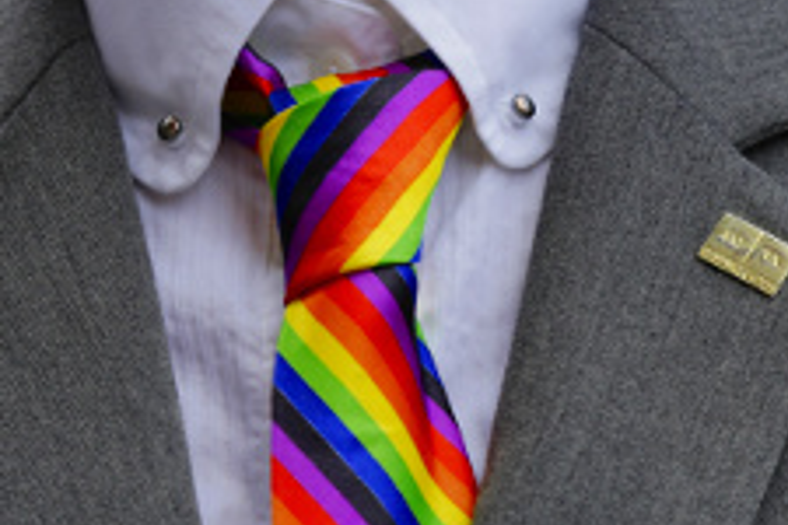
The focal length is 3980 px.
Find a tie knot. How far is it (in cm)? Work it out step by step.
Location: (348, 159)
Edges: (341, 274), (351, 71)
Span in the image = √((351 − 341)² + (274 − 71)²) = 203 px
Physical span ≈ 5.1 cm
Distance from the camera = focal length × physical span ÷ span in the image = 3980 × 5.1 ÷ 203 = 100.0 cm
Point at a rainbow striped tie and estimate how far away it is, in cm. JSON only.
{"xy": [351, 491], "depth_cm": 98.0}
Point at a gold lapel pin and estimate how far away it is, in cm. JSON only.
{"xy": [751, 253], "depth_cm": 100.3}
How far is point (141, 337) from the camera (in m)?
0.980
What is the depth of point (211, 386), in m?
1.002
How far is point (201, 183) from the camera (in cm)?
101.7
